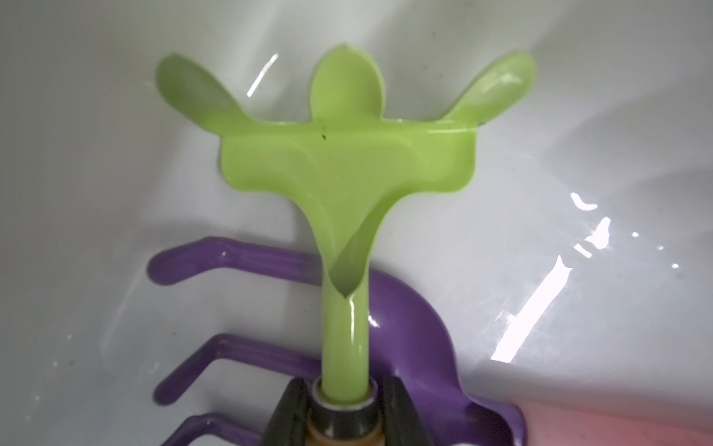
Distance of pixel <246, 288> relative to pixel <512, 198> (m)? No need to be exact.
~0.08 m
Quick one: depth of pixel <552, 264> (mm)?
~85 mm
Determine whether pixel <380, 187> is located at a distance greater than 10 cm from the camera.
no
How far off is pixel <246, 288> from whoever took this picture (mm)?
~91 mm
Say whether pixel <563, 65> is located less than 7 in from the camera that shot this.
yes
